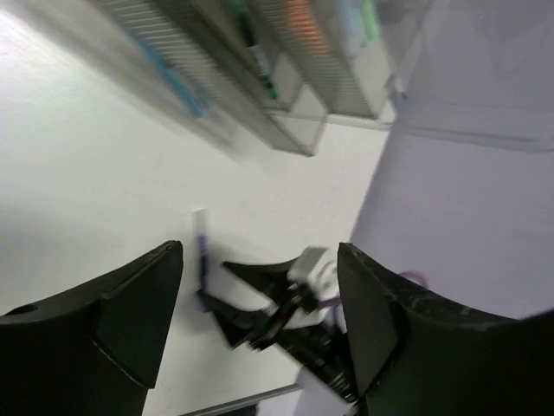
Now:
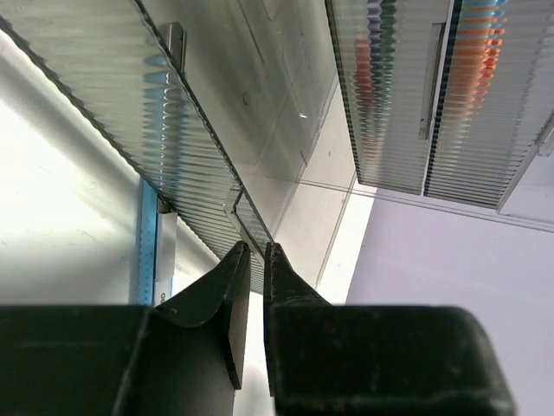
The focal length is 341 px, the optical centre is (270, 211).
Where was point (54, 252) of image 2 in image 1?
[49, 128]
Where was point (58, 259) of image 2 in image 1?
[52, 132]
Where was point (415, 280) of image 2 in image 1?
[423, 210]
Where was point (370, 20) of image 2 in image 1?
out of view
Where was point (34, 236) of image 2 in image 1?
[37, 118]
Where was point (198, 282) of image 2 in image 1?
on the gripper
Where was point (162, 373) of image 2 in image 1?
on the gripper
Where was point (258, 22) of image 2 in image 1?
out of view
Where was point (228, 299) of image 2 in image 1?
on the gripper
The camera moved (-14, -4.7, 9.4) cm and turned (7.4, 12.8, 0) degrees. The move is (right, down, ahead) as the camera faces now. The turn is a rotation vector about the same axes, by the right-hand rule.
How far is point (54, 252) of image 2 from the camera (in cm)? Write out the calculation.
In image 1: (49, 128)
Lens distortion: small
With the camera's turn undone = (49, 128) rotated by (-7.4, -12.8, 0) degrees = (-72, 162)
Disparity in x = -72 − 54 = -126 px
Pixels from centre = -72 − 270 = -342 px
Depth = (focal length × move right − pixels from centre × move ahead) / disparity = (341 × (-14) − (-342) × 9.4) / (-126) = (-4774 − (-3214.8)) / (-126) = -1559.2 / (-126) = 12.4 cm
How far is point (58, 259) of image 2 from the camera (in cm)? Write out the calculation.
In image 1: (52, 132)
Lens distortion: small
With the camera's turn undone = (52, 132) rotated by (-7.4, -12.8, 0) degrees = (-68, 167)
Disparity in x = -68 − 58 = -126 px
Pixels from centre = -68 − 270 = -338 px
Depth = (focal length × move right − pixels from centre × move ahead) / disparity = (341 × (-14) − (-338) × 9.4) / (-126) = (-4774 − (-3177.2)) / (-126) = -1596.8 / (-126) = 12.7 cm
